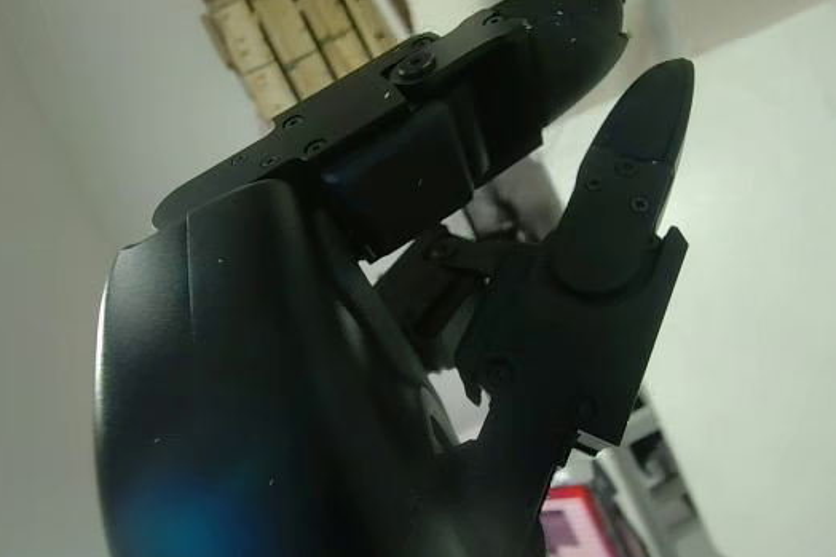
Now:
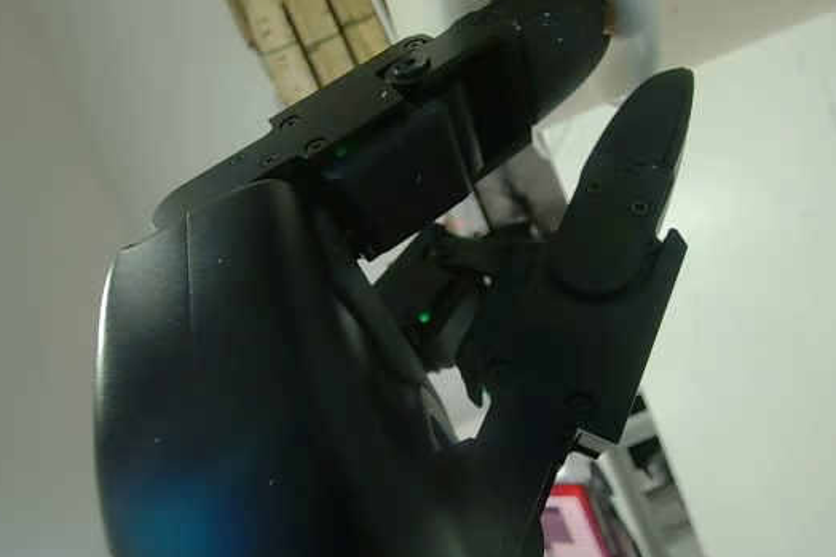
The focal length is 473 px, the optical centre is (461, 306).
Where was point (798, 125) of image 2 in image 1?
[797, 113]
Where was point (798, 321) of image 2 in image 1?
[804, 304]
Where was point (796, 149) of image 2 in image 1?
[796, 136]
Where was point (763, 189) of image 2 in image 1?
[764, 177]
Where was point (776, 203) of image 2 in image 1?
[777, 190]
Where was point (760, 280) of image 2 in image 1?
[764, 266]
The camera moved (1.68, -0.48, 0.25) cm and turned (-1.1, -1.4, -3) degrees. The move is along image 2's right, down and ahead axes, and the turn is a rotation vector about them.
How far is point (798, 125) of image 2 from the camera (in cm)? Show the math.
Match in image 1: (797, 113)
Lens distortion: small
Corrected for the turn = (797, 113) rotated by (1.1, 1.4, 3) degrees = (828, 117)
Shift in x = 828 - 798 = 30 px
Pixels from centre = 828 - 461 = 367 px
Depth = (focal length * move right - pixels from centre * move ahead) / shift = (473 * 1.68 - 367 * 0.25) / 30 = (794.64 - 91.75) / 30 = 702.89 / 30 = 23.4 cm
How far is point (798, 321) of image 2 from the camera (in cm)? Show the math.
Match in image 1: (804, 304)
Lens distortion: small
Corrected for the turn = (804, 304) rotated by (1.1, 1.4, 3) degrees = (822, 313)
Shift in x = 822 - 798 = 24 px
Pixels from centre = 822 - 461 = 361 px
Depth = (focal length * move right - pixels from centre * move ahead) / shift = (473 * 1.68 - 361 * 0.25) / 24 = (794.64 - 90.25) / 24 = 704.39 / 24 = 29.3 cm
